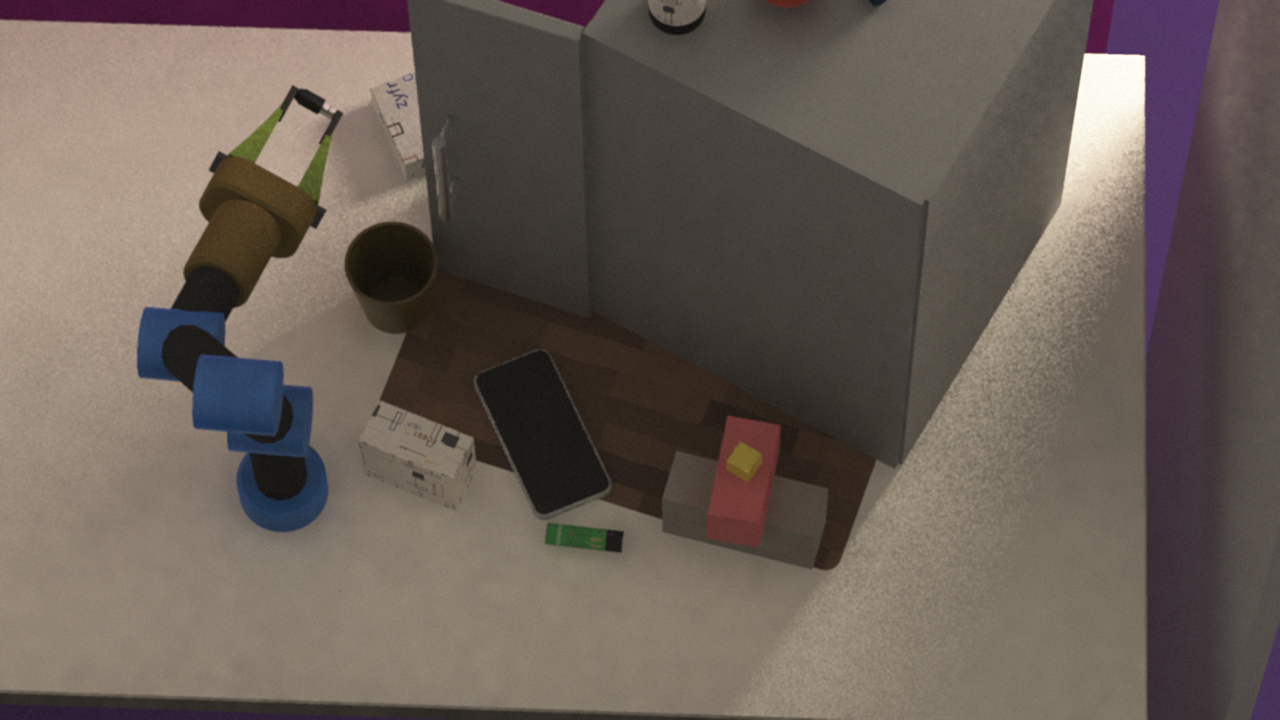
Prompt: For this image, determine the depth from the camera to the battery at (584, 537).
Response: I'd estimate 4.06 meters.

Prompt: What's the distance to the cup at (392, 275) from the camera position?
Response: The cup at (392, 275) sits about 4.17 meters away.

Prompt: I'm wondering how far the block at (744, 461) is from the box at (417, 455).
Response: 0.28 meters or so.

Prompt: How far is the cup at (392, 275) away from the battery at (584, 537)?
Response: Estimated: 0.30 meters.

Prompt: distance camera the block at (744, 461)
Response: Maybe 3.95 meters.

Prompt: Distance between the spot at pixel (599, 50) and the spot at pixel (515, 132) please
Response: Just about 0.19 meters.

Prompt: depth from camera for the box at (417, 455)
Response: Close to 4.03 meters.

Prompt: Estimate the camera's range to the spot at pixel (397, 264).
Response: It's about 4.16 meters away.

